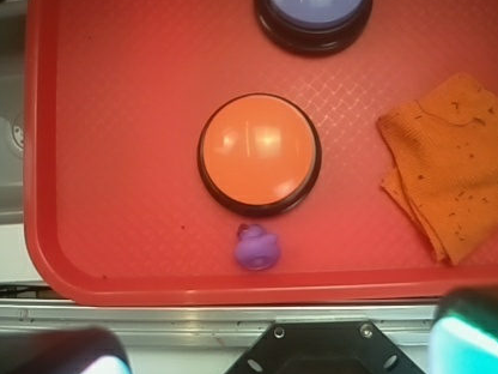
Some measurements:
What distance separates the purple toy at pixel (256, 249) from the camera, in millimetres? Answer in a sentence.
The purple toy at pixel (256, 249) appears at a camera distance of 264 millimetres.
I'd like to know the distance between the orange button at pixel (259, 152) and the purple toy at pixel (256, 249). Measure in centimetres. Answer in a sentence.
The real-world distance between the orange button at pixel (259, 152) and the purple toy at pixel (256, 249) is approximately 6 centimetres.
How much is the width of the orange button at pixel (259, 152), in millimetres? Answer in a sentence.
The estimated width of the orange button at pixel (259, 152) is 80 millimetres.
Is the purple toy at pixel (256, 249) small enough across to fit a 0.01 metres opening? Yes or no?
no
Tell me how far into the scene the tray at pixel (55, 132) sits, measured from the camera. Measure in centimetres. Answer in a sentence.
Seen from the camera, the tray at pixel (55, 132) lies at a depth of 28 centimetres.
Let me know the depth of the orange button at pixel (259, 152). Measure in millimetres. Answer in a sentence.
From where the picture was taken, the orange button at pixel (259, 152) is about 257 millimetres away.
